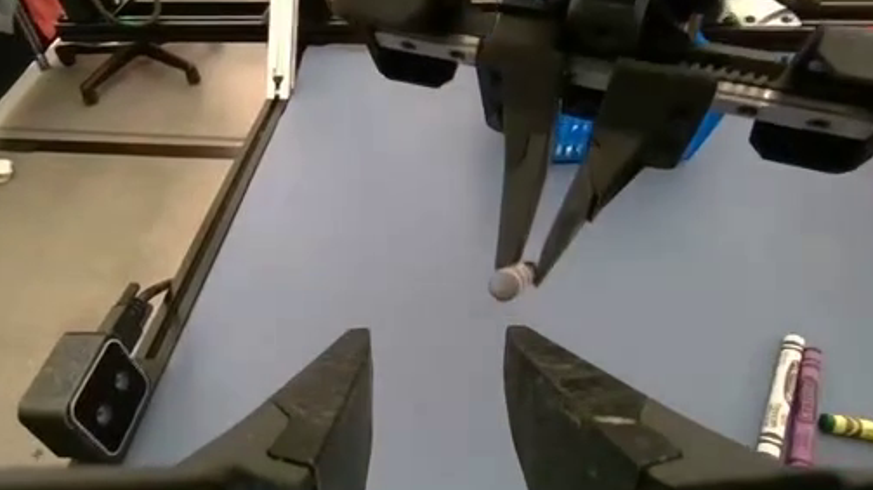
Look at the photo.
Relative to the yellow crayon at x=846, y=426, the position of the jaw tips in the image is higher.
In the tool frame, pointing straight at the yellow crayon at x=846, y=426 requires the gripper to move down.
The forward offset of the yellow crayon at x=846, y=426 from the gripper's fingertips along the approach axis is 0.13 m.
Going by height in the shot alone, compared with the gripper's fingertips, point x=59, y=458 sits lower.
